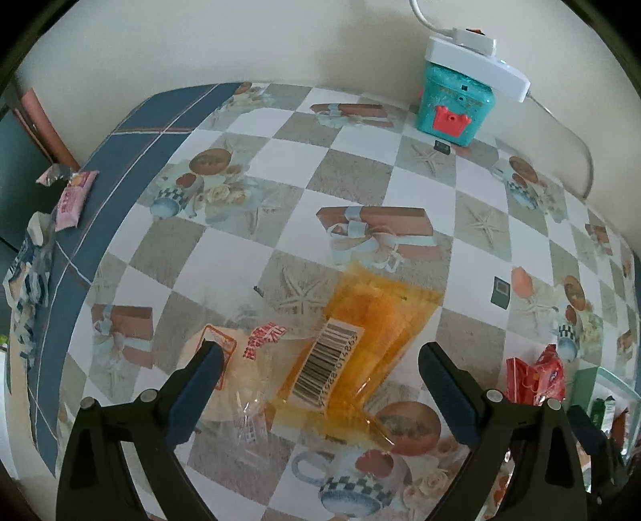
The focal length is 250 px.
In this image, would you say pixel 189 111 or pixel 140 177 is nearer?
pixel 140 177

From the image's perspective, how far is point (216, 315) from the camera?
0.164m

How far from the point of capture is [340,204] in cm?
19.6

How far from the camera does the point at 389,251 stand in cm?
18.0

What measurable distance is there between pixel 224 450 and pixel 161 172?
283mm

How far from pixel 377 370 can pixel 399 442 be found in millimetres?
73

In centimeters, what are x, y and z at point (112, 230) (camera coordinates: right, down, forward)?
(-22.8, -5.0, 19.6)

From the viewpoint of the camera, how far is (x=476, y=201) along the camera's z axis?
7.83 inches

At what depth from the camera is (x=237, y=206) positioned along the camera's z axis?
19.8cm

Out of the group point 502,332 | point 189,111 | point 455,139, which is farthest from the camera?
point 189,111

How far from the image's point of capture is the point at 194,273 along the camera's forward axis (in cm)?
17.6

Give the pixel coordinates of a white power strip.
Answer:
(477, 60)

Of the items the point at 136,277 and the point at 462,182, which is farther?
the point at 462,182

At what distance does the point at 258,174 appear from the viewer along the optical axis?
211 millimetres

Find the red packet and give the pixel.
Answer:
[537, 373]

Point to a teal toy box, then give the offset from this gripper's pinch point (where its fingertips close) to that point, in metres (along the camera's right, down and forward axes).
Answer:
(453, 108), offset (0.141, -0.211, 0.056)

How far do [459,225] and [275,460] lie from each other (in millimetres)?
233

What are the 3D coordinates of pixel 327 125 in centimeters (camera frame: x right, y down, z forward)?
(0.9, -16.8, 23.9)

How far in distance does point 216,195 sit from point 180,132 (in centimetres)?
15.8

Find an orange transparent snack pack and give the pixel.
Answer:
(361, 341)

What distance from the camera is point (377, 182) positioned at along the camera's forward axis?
20.5 centimetres
